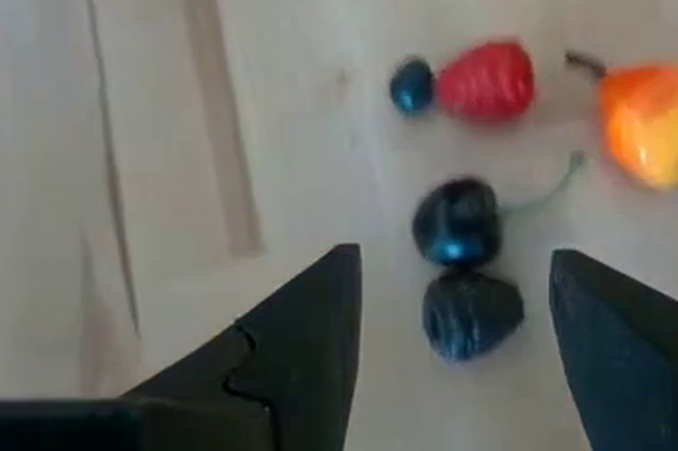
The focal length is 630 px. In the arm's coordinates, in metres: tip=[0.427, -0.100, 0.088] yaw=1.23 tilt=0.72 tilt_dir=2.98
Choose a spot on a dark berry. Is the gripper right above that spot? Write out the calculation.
Dark berry: at (467, 315)
Going straight down, the gripper lands at: (471, 310)
Error right in the picture ≈ -0.001 m
Error up in the picture ≈ -0.001 m
Picture right, in the arm's axes = (cos(yaw), sin(yaw)) = (cos(1.23), sin(1.23)) = (0.334, 0.942)
Picture up, in the arm's axes = (-sin(yaw), cos(yaw)) = (-0.942, 0.334)
Move = error right × picture right + error up × picture up = -0.001 × (0.334, 0.942) + (-0.001) × (-0.942, 0.334) = (0.001, -0.001) m
Goal = tip + move = (0.427, -0.100) + (0.001, -0.001) = (0.428, -0.101) m
Length of the move = √(0.001² + (-0.001)²) = 0.001 m
Lined up (within 0.02 m)? 0.001 < 0.02, so yes
